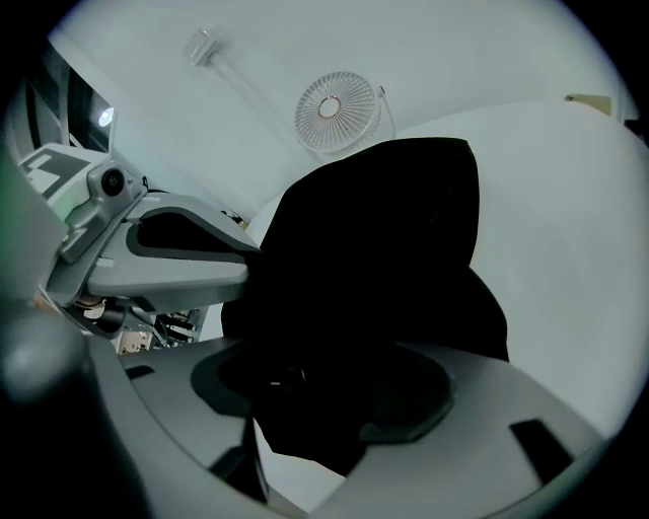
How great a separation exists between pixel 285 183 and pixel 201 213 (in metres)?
0.455

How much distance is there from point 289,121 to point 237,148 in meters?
0.187

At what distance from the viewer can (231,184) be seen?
48.3 cm

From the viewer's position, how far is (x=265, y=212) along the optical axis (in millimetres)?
488

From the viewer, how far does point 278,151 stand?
40.3cm

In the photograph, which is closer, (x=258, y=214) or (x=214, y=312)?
(x=214, y=312)

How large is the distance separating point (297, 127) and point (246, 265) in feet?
0.893

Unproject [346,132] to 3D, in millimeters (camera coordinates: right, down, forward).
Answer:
(35, -184, 191)

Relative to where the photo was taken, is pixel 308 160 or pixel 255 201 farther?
pixel 255 201

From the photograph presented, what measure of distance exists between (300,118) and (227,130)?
0.303m

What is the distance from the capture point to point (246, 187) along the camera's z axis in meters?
0.496

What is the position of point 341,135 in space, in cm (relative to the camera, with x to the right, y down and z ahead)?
(2.8, -18.2, 19.6)

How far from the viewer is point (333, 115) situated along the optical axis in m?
0.187

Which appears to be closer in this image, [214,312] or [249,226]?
[214,312]

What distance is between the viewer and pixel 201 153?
377 mm

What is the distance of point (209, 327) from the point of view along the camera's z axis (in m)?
0.328

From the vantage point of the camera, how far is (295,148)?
0.395m

